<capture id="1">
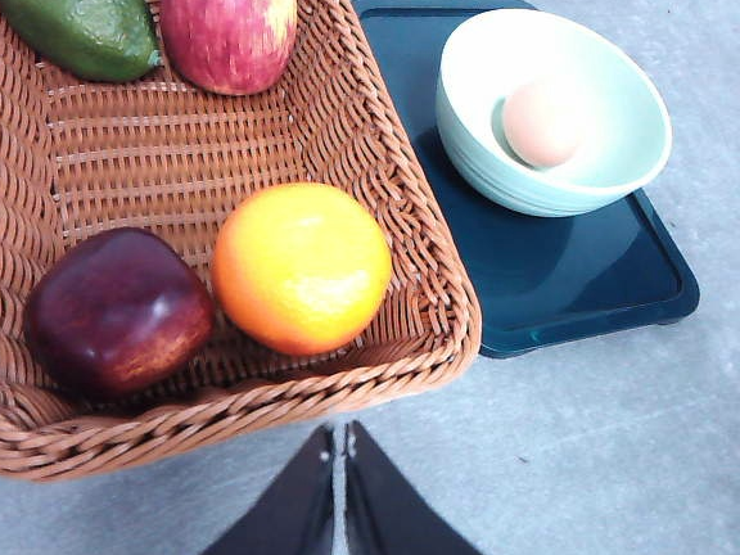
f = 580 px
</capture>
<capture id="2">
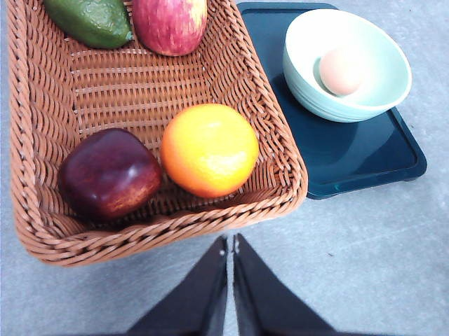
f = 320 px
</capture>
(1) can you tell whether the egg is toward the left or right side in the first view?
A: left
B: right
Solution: B
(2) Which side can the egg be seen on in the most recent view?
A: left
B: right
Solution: B
